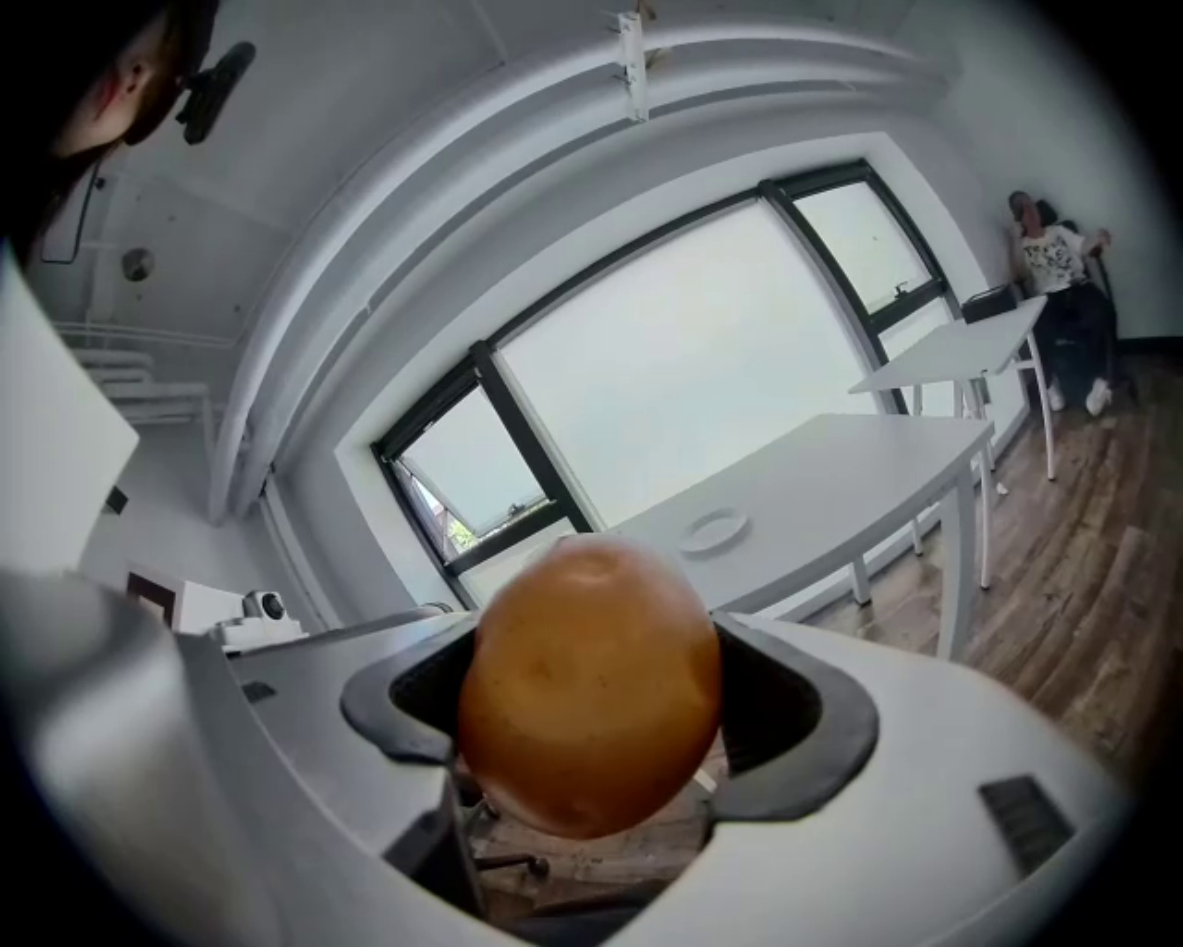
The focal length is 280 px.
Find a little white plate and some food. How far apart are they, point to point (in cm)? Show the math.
Little white plate: at (716, 531), depth ≈ 53.0 cm
Food: at (594, 685), depth ≈ 6.3 cm
Offset in the image plane ≈ 25.3 cm
Depth offset = 53.0 − 6.3 = 46.7 cm
Distance = √(offset in the image plane² + depth offset²) = √(25.3² + 46.7²) = 53.1 cm
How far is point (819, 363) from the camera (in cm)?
107.0
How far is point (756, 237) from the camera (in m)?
1.01
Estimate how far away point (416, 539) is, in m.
1.43
